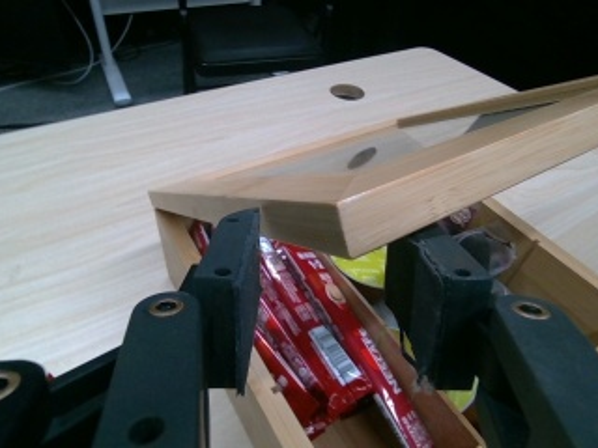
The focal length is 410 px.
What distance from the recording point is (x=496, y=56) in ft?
4.17

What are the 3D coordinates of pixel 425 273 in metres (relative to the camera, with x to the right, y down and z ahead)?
(0.026, 0.010, 0.084)

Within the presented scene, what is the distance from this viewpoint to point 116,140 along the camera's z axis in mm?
453

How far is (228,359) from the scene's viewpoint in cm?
7.7

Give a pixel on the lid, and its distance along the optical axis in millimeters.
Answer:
[419,178], 94 millimeters

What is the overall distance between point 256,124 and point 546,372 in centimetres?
47.7

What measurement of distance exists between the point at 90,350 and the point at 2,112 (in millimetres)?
1776

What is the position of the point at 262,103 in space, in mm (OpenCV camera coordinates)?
(-49, -161, 542)

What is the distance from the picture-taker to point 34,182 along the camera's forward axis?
39.2 cm

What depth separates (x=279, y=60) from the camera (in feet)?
3.95

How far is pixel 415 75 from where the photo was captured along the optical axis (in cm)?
64.6

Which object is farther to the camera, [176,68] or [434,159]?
[176,68]

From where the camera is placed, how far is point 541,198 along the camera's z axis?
1.437 feet

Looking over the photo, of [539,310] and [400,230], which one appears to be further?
[400,230]

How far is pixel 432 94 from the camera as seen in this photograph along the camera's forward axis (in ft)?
1.97

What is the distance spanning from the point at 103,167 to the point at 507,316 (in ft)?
1.41

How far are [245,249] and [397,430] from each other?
0.16 m

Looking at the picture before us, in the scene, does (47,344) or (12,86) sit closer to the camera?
(47,344)
